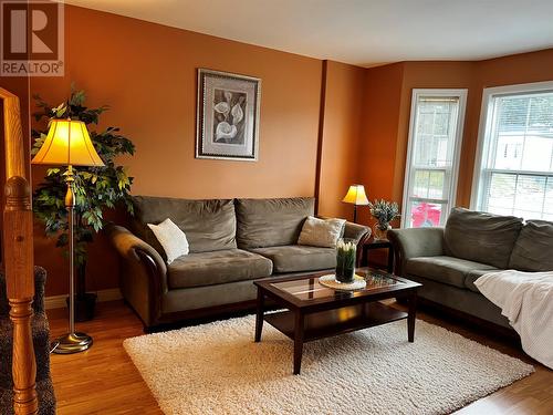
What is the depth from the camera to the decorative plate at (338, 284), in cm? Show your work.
Opposite edges: (319, 282), (366, 282)
Actual span across the line of sight ≈ 34.1 cm
Span in the image = 366 - 319 = 47 px
Focal length ≈ 390 px
Distance from the camera = focal length · actual span / span in the image = 390 · 34.1 / 47 = 283.0 cm
